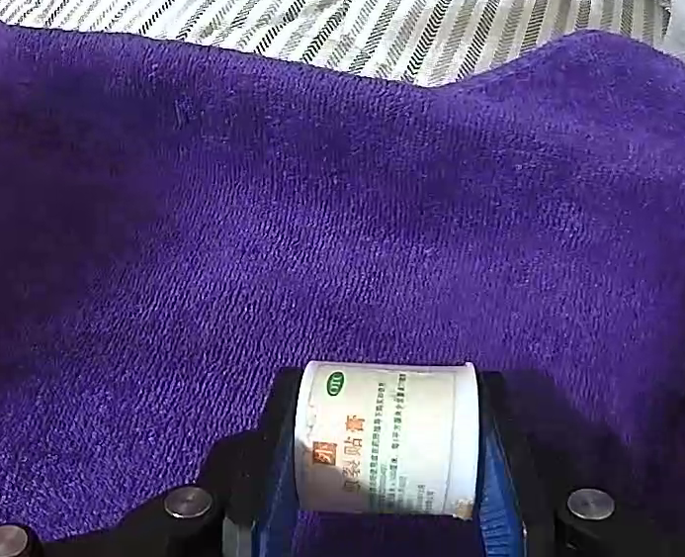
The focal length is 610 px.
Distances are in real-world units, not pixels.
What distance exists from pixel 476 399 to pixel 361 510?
29 millimetres

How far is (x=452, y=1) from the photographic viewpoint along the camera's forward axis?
0.195 metres

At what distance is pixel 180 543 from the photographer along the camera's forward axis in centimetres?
6.9

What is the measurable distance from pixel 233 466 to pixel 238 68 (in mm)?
89

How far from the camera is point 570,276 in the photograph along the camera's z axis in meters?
0.128

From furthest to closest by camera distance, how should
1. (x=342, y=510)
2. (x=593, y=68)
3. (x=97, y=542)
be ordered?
(x=593, y=68) → (x=342, y=510) → (x=97, y=542)

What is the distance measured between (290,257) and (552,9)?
133 mm

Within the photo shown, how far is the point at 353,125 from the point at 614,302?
69mm

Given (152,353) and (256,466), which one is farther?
(152,353)

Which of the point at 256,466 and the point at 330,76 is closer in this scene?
the point at 256,466

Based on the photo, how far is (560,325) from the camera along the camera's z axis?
129mm

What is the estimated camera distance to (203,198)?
151 mm

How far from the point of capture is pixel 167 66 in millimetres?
137

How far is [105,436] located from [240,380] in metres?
0.035

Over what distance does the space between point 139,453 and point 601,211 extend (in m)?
0.114

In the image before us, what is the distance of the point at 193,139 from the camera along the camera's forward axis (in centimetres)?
14.5

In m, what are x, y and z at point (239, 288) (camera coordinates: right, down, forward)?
(-0.024, 0.002, 0.143)

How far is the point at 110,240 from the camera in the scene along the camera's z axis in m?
0.151

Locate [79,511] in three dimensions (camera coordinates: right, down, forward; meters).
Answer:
(-0.060, 0.053, 0.122)

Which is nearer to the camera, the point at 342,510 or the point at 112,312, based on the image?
the point at 342,510

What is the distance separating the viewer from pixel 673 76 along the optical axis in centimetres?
11.4

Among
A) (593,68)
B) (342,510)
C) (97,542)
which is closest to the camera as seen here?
(97,542)

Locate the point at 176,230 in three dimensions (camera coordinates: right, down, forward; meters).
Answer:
(-0.042, -0.012, 0.150)
